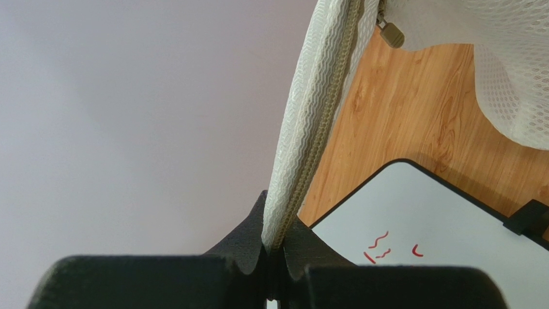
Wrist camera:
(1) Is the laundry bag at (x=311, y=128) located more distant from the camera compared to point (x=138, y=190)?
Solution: No
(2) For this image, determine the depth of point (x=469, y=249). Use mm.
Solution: 247 mm
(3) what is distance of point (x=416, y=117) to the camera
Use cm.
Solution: 38.5 cm
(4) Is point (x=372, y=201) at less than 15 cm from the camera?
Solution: No
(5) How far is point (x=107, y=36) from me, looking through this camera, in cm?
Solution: 49.7 cm
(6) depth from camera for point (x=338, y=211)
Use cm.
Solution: 36.2 cm
